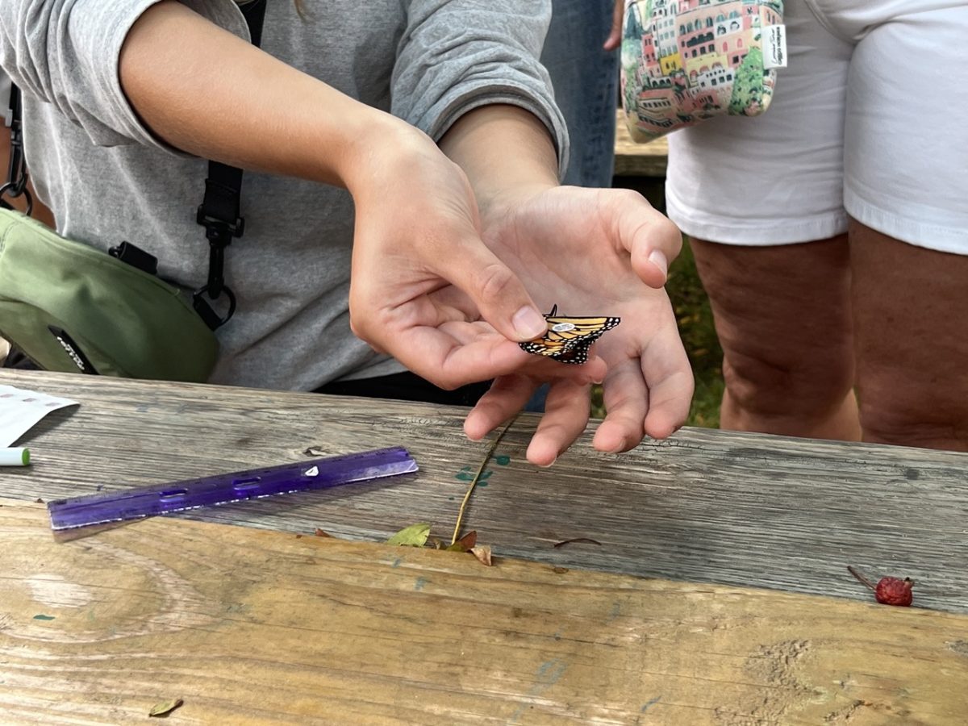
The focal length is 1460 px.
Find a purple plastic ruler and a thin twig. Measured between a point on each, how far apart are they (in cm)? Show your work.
Purple plastic ruler: pixel (227, 487), depth ≈ 61.2 cm
Thin twig: pixel (477, 478), depth ≈ 62.1 cm
Gap across the image ≈ 10.5 cm
Depth gap = 62.1 − 61.2 = 0.9 cm
Total distance = √(gap across the image² + depth gap²) = √(10.5² + 0.9²) = 10.5 cm
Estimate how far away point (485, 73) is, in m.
0.749
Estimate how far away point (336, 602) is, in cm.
55.5
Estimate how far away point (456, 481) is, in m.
0.621
